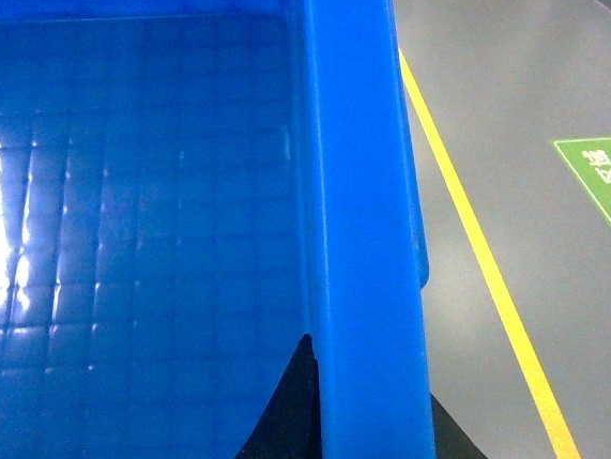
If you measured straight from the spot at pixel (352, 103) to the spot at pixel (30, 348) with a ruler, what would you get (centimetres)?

Just about 22.4 centimetres.

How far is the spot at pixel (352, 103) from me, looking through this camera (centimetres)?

Roughly 7.6 centimetres from the viewpoint.

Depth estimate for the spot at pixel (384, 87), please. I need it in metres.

The camera is 0.076 metres from the spot at pixel (384, 87).

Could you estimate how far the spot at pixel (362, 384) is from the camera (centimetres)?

Its depth is about 6.4 centimetres.

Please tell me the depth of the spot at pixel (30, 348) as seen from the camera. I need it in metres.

It's about 0.220 metres away.

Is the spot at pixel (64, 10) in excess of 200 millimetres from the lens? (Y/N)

Y

